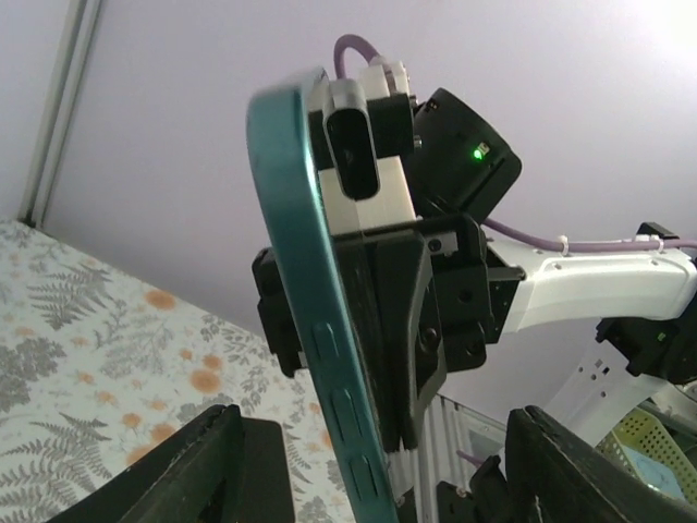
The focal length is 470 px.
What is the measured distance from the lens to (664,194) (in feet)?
2.319

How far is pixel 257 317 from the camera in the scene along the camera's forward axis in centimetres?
83.9

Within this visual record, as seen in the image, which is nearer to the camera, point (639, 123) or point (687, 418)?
point (639, 123)

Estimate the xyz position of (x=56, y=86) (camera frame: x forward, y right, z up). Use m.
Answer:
(0.696, -0.425, 0.254)

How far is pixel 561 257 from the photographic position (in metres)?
0.352

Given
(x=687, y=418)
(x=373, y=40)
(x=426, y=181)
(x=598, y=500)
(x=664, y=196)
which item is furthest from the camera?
(x=687, y=418)

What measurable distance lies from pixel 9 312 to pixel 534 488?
0.679 metres

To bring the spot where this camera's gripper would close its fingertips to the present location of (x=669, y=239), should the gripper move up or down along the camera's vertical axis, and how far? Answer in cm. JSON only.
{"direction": "up", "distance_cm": 5.4}

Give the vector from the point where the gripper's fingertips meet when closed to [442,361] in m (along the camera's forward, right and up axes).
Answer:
(0.094, 0.032, -0.006)

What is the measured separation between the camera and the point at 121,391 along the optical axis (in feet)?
1.865

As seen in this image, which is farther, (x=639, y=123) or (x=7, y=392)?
(x=639, y=123)

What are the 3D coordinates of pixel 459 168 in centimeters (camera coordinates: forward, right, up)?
(25.6, 6.1, 5.1)

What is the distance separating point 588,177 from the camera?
707mm

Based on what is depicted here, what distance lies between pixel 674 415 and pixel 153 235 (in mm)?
1396

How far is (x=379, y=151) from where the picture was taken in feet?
0.601

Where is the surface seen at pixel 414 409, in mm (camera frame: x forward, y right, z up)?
(139, 20, -44)

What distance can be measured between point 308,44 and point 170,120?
0.240 m

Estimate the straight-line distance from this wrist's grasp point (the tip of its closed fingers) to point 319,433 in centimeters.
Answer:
60.6

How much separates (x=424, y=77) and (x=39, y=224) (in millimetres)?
662

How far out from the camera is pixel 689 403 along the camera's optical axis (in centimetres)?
127.7

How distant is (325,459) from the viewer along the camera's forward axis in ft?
2.054

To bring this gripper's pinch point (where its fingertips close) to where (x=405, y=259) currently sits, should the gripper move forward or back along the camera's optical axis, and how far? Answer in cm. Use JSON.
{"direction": "forward", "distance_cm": 8.4}

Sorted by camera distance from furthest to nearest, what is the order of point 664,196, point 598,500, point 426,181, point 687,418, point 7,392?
point 687,418
point 664,196
point 7,392
point 426,181
point 598,500

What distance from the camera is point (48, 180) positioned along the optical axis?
0.762 metres

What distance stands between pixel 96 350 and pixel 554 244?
55.0 centimetres

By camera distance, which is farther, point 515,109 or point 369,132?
point 515,109

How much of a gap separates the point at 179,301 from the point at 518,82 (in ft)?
2.015
